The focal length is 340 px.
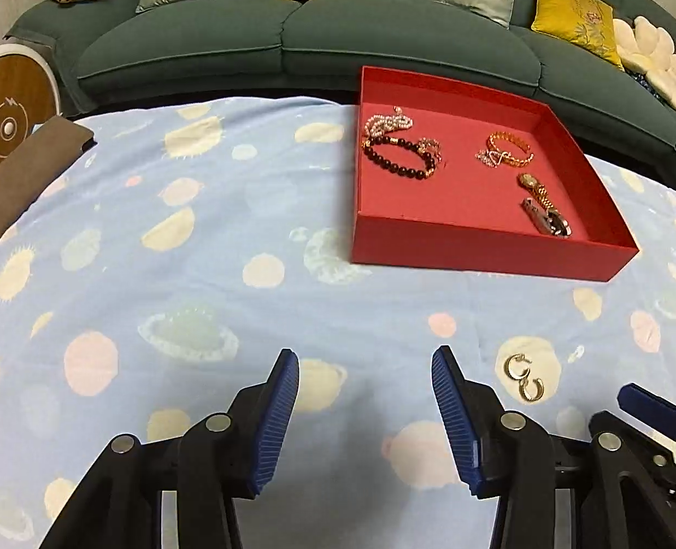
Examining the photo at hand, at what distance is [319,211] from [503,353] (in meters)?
0.172

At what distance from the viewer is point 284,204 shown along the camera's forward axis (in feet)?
0.873

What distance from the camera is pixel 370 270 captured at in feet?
0.773

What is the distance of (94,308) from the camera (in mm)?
203

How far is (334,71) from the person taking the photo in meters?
0.755

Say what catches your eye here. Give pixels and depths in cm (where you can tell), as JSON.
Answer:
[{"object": "watch", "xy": [544, 206], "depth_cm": 28.3}, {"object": "black bead bracelet", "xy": [397, 159]}, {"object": "red tray", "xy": [480, 248], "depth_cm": 21.2}, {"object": "green sofa", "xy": [311, 33], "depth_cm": 68.7}, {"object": "gold bangle", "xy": [510, 148]}, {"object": "pearl bracelet", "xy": [388, 123]}]

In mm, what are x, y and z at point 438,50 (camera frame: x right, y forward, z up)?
(239, 685, 562)

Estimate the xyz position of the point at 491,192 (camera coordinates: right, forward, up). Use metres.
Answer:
(0.144, 0.291, 0.078)

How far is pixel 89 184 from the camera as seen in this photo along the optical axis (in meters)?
0.275

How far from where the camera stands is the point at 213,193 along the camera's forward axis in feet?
0.884

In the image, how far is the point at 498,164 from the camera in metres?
0.314

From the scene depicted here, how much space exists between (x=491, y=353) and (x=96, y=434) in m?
0.263

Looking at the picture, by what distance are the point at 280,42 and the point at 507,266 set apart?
80.0 cm

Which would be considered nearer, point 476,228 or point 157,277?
point 476,228

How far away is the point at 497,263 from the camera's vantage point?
22.6 centimetres

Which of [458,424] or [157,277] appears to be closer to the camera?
[458,424]

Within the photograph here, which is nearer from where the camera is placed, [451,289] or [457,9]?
[451,289]

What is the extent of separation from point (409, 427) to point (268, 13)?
97.5 cm
